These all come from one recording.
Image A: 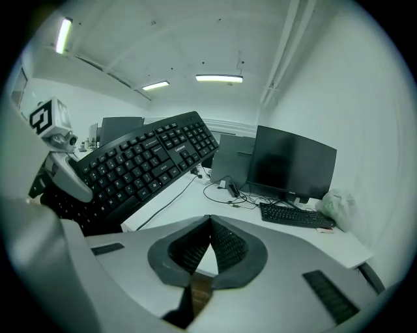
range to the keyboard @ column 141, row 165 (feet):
0.5
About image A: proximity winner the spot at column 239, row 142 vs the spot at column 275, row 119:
spot at column 239, row 142
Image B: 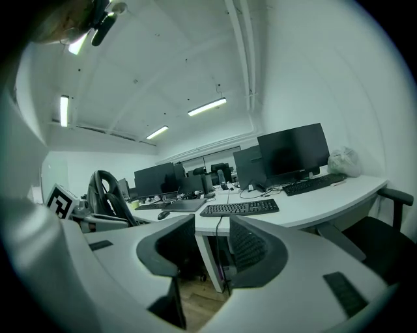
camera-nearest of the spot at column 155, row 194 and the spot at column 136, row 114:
spot at column 155, row 194
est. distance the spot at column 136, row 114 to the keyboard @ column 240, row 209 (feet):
13.4
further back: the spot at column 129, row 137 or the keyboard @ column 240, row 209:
spot at column 129, row 137
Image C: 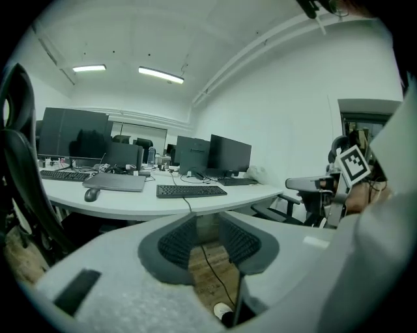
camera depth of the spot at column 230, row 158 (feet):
3.6
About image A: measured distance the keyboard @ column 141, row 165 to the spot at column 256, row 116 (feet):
11.3
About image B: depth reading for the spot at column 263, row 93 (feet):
7.1
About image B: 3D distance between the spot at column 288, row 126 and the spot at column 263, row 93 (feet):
4.8
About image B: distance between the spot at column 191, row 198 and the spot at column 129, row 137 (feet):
15.0
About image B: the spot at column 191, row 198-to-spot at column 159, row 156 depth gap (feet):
12.0
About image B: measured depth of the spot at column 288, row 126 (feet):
4.8
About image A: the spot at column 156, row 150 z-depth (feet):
0.6
